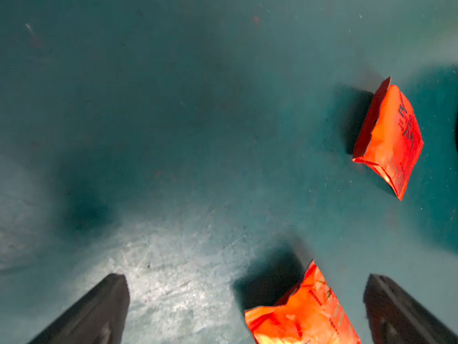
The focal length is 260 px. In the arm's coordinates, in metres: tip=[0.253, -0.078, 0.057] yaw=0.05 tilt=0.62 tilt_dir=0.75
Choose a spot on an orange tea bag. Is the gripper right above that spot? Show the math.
Orange tea bag: at (305, 336)
Where the gripper would land: (203, 238)
Gap right in the image: about 0.049 m
Gap up in the image: about -0.054 m
Image right, in the arm's axes = (cos(yaw), sin(yaw)) = (cos(0.05), sin(0.05)) = (0.999, 0.050)
Image up, in the arm's axes = (-sin(yaw), cos(yaw)) = (-0.050, 0.999)
Move = gap right * image right + gap up * image up = 0.049 * (0.999, 0.050) + (-0.054) * (-0.050, 0.999) = (0.052, -0.051) m
New position = tip + move = (0.253, -0.078) + (0.052, -0.051) = (0.305, -0.129) m
Distance to move = sqrt(0.052^2 + (-0.051)^2) = 0.073 m
Lined up (within 0.02 m)? 0.073 >= 0.02, so no
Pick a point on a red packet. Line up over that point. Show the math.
Red packet: at (389, 146)
Where the gripper would land: (203, 238)
Gap right in the image: about 0.121 m
Gap up in the image: about 0.045 m
Image right, in the arm's axes = (cos(yaw), sin(yaw)) = (cos(0.05), sin(0.05)) = (0.999, 0.050)
Image up, in the arm's axes = (-sin(yaw), cos(yaw)) = (-0.050, 0.999)
Move = gap right * image right + gap up * image up = 0.121 * (0.999, 0.050) + 0.045 * (-0.050, 0.999) = (0.119, 0.051) m
New position = tip + move = (0.253, -0.078) + (0.119, 0.051) = (0.372, -0.027) m
Distance to move = sqrt(0.119^2 + 0.051^2) = 0.129 m
Already lined up (within 0.02 m)? 0.129 >= 0.02, so no
